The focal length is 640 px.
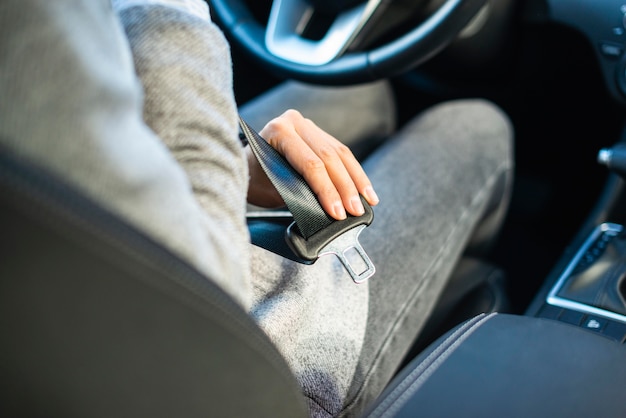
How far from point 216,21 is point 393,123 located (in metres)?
0.34

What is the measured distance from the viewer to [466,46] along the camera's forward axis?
3.73 feet

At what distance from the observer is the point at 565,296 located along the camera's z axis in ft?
2.59

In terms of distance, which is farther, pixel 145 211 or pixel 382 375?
pixel 382 375

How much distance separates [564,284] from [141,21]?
1.99 feet

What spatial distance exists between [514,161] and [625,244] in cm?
51

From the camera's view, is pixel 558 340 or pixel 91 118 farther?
pixel 558 340

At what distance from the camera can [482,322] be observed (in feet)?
1.89

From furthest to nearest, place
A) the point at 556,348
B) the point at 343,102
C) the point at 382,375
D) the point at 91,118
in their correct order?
1. the point at 343,102
2. the point at 382,375
3. the point at 556,348
4. the point at 91,118

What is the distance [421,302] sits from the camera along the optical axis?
756mm

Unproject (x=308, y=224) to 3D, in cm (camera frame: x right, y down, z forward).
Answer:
(0, 1, 58)

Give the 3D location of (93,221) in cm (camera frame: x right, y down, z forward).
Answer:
(-11, 1, 31)

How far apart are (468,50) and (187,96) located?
82cm

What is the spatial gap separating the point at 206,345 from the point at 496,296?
0.62 m

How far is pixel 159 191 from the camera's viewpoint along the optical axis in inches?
14.3

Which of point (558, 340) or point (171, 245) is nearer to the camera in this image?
point (171, 245)

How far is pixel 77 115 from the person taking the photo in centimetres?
33

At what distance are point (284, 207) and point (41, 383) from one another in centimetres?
37

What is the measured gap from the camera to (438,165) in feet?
2.81

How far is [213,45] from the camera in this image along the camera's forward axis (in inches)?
18.6

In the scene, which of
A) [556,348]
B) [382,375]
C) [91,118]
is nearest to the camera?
[91,118]

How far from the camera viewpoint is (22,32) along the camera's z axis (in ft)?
1.09

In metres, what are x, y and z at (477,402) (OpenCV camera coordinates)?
(0.12, 0.15, 0.48)
